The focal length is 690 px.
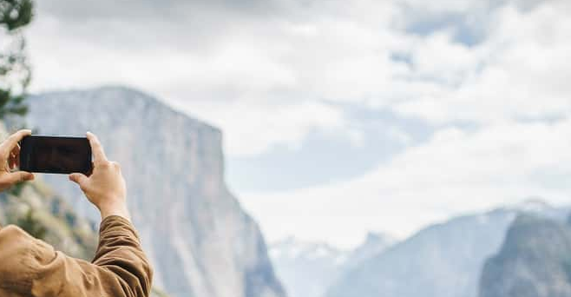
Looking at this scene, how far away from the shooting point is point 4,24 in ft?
46.7

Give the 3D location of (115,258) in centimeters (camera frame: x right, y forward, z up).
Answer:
(-62, 245, -40)

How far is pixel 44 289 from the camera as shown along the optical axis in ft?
7.04

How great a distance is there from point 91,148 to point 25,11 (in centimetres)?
1261

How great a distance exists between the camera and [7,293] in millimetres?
2102

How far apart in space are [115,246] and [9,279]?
0.50 m

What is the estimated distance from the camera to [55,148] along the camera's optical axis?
2842mm

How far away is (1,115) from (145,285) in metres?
13.1

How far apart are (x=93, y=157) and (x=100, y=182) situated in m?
0.13

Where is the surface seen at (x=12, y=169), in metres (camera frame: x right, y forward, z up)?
(-1.23, 2.98, -0.09)

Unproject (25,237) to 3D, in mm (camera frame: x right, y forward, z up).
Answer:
(-894, 2266, -303)

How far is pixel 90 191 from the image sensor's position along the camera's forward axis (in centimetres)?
278

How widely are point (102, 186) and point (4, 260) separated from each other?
698 mm

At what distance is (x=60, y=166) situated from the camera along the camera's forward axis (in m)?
2.82

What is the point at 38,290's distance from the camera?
7.00ft

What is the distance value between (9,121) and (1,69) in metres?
2.32

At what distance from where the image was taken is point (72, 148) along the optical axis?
9.34 ft

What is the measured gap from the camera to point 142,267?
2.48m
